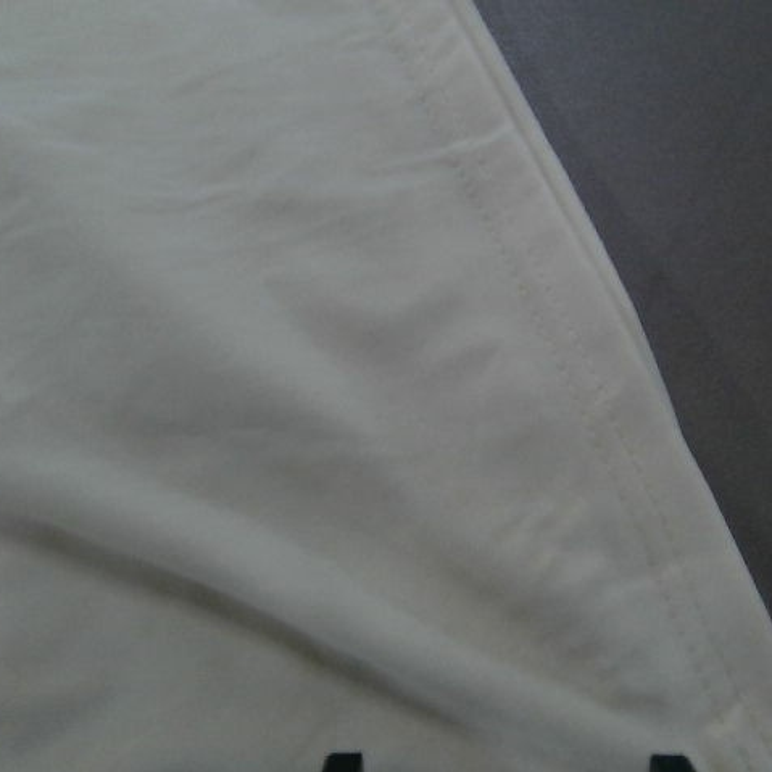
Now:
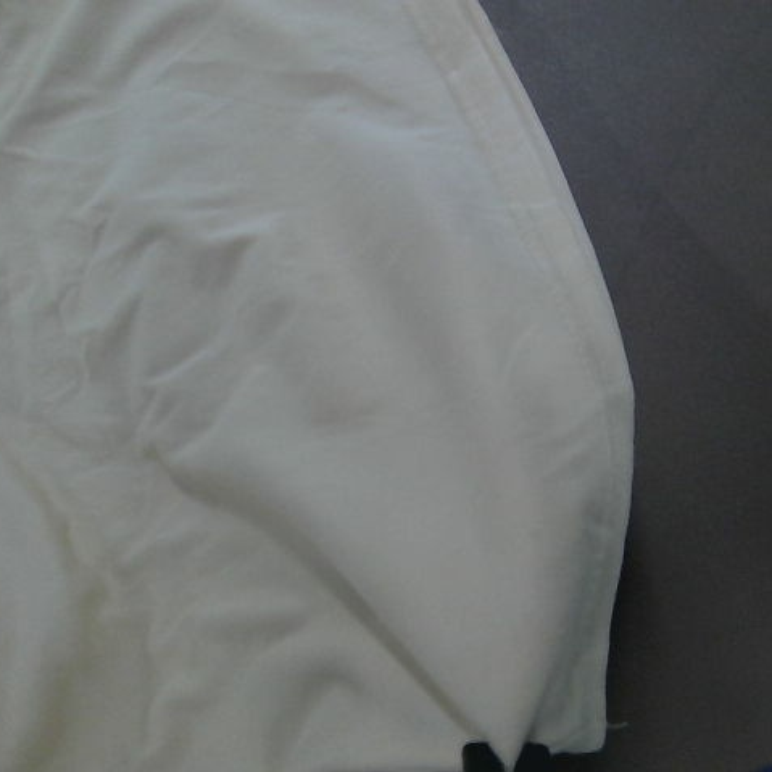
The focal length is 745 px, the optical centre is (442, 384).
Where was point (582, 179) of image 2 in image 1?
[595, 166]
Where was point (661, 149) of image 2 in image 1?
[711, 128]
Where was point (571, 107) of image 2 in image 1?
[578, 63]
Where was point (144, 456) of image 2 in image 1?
out of view
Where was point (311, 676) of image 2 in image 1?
out of view
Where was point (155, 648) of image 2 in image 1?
out of view
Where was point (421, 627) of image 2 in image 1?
out of view
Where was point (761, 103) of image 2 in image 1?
out of view
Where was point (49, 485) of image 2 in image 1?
out of view
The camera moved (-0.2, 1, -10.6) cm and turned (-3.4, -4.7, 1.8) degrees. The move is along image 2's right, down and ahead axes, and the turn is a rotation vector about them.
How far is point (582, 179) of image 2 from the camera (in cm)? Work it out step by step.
In image 1: (595, 166)
Lens distortion: small
Without the rotation = (595, 166) rotated by (3.4, 4.7, -1.8) degrees = (656, 106)
Shift in x = 656 - 582 = 74 px
Pixels from centre = 656 - 442 = 214 px
Depth = (focal length × move right - pixels from centre × move ahead) / shift = (745 × (-0.2) - 214 × (-10.6)) / 74 = (-149 - (-2268.4)) / 74 = 2119.4 / 74 = 28.6 cm
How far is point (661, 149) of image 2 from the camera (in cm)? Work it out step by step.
In image 1: (711, 128)
Lens distortion: small
Without the rotation = (711, 128) rotated by (3.4, 4.7, -1.8) degrees = (780, 58)
Shift in x = 780 - 661 = 119 px
Pixels from centre = 780 - 442 = 338 px
Depth = (focal length × move right - pixels from centre × move ahead) / shift = (745 × (-0.2) - 338 × (-10.6)) / 119 = (-149 - (-3582.8)) / 119 = 3433.8 / 119 = 28.9 cm
